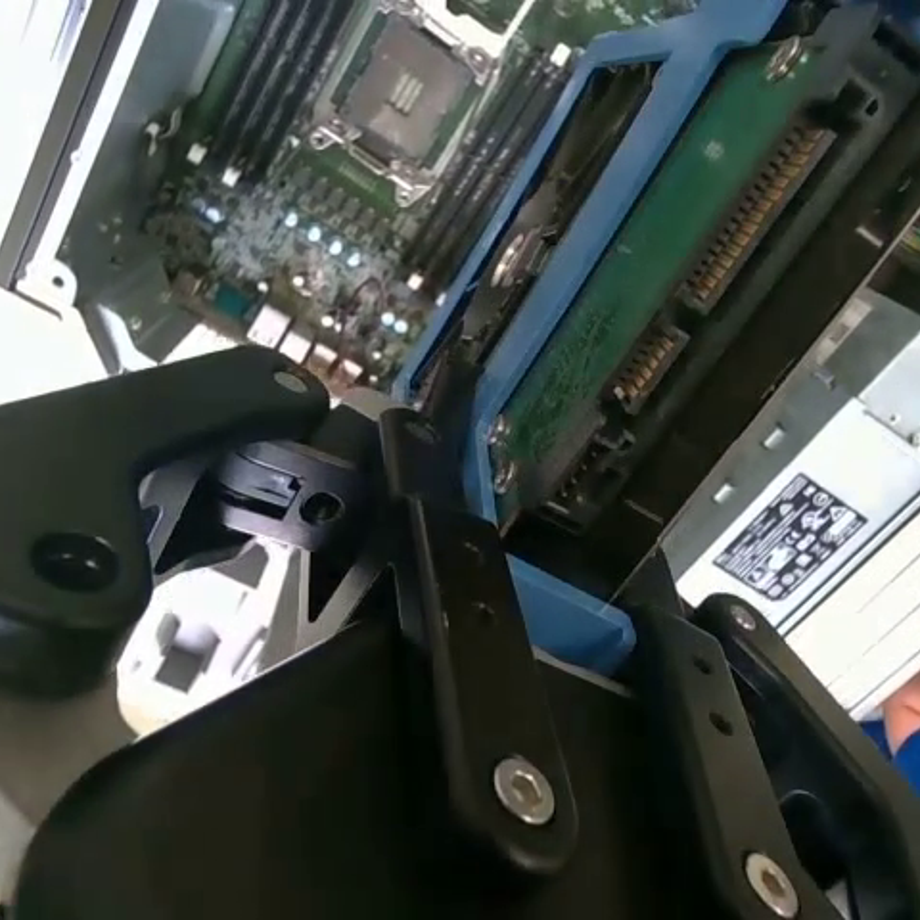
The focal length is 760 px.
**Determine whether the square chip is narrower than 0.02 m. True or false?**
False

